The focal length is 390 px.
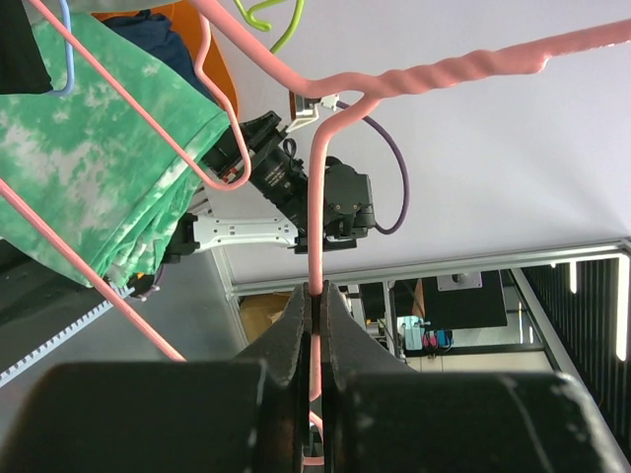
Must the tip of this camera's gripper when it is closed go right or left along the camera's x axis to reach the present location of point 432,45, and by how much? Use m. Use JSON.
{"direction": "right", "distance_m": 0.214}

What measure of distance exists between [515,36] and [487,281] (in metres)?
0.568

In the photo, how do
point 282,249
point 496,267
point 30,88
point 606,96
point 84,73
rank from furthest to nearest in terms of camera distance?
point 282,249
point 496,267
point 606,96
point 84,73
point 30,88

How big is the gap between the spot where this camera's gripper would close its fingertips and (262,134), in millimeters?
336

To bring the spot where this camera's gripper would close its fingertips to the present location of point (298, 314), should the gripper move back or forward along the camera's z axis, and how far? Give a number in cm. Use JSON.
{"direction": "back", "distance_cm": 4.4}

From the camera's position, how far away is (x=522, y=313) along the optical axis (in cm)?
514.3

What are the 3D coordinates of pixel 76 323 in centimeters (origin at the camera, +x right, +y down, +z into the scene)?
(-37.1, 13.0, 57.8)

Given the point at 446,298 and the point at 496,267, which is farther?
the point at 446,298

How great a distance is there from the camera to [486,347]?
496.4cm

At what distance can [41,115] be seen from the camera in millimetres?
389

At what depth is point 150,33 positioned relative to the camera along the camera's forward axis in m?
0.594

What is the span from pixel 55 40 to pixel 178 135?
155 mm

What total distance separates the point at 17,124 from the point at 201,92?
0.341 m

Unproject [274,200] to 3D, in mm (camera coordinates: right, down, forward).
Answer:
(-57, -46, 477)

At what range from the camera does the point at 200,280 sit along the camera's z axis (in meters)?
0.899

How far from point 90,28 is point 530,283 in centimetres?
586.4

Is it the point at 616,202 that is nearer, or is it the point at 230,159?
the point at 230,159

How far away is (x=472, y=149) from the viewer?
0.778 metres

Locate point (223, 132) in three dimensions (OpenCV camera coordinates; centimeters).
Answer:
(-11.4, -12.3, 44.7)

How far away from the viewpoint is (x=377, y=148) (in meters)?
0.824

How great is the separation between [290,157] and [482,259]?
568 mm

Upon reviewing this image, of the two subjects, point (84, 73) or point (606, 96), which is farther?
point (606, 96)

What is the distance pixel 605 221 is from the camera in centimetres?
77.1

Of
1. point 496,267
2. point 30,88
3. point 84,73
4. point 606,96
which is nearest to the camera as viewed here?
point 30,88

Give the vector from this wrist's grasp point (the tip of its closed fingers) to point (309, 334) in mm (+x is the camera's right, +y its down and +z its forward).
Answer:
(-1, 4, -58)

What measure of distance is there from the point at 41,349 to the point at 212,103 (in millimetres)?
413

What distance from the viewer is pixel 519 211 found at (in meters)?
0.802
